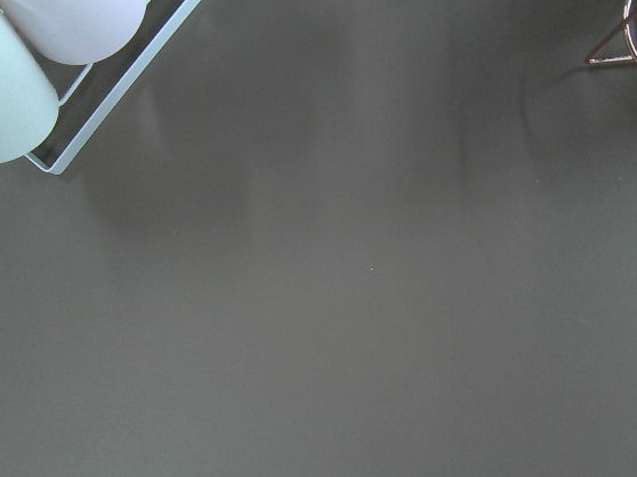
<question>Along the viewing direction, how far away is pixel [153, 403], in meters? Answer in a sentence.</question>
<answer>Pixel [153, 403] is at a depth of 0.380 meters.</answer>
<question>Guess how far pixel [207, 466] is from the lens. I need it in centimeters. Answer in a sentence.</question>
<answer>From where the picture was taken, pixel [207, 466] is about 37.5 centimeters away.</answer>
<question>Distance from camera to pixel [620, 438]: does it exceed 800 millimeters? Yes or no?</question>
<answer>No</answer>
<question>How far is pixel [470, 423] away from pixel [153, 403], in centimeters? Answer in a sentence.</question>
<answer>A straight line from pixel [470, 423] to pixel [153, 403] would be 22.5 centimeters long.</answer>
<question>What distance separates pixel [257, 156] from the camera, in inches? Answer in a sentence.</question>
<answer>Seen from the camera, pixel [257, 156] lies at a depth of 15.0 inches.</answer>
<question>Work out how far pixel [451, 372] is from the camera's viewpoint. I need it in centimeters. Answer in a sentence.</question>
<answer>The estimated depth of pixel [451, 372] from the camera is 36.6 centimeters.</answer>
